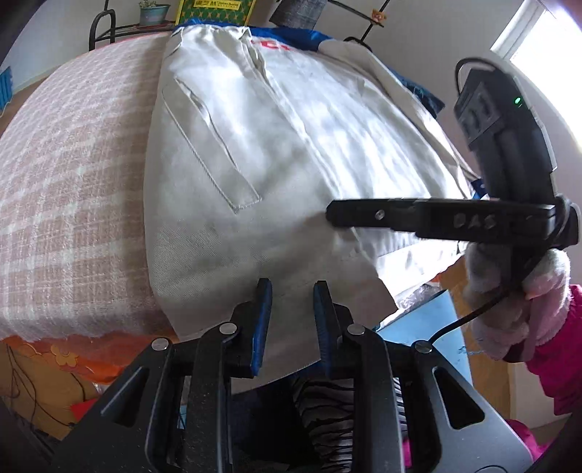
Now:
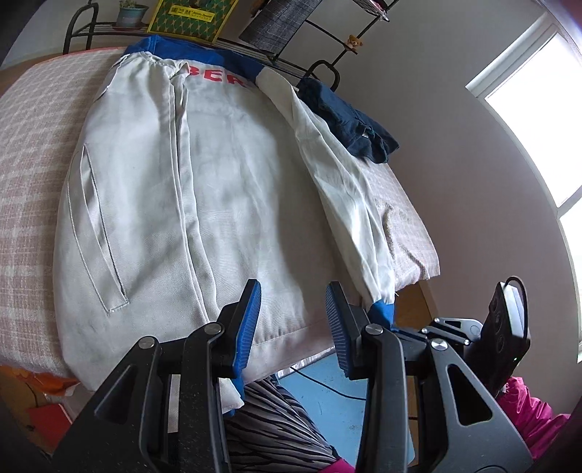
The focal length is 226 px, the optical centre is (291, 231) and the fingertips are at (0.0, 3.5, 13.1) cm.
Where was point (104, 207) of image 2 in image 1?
[215, 118]
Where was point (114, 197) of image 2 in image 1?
[224, 112]
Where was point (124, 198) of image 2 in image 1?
[233, 117]
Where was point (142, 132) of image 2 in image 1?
[230, 75]
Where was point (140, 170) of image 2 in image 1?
[239, 100]
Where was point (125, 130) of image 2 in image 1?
[214, 71]
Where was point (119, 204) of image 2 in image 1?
[230, 119]
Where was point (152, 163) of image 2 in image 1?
[249, 96]
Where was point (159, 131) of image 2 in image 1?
[244, 77]
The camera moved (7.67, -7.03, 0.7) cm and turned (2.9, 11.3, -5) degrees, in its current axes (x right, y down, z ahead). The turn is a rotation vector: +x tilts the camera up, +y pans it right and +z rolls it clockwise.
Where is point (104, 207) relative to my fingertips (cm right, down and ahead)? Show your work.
Same point in image 1: (215, 118)
Lens distortion: too large to triangulate
Depth by eye ≈ 14.3 cm
Right of the camera ≈ -16.1 cm
Down from the camera ≈ -2.1 cm
Offset = (right, down, depth) − fingertips = (-16.1, -2.1, 14.3) − (0.0, 3.5, 13.1) = (-16.1, -5.6, 1.2) cm
Is that point where the fingertips would close? no
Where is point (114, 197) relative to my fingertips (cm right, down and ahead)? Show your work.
Same point in image 1: (224, 112)
Lens distortion: too large to triangulate
Depth by eye ≈ 15.4 cm
Right of the camera ≈ -15.8 cm
Down from the camera ≈ -3.1 cm
Offset = (right, down, depth) − fingertips = (-15.8, -3.1, 15.4) − (0.0, 3.5, 13.1) = (-15.8, -6.6, 2.3) cm
Is that point where the fingertips would close? no
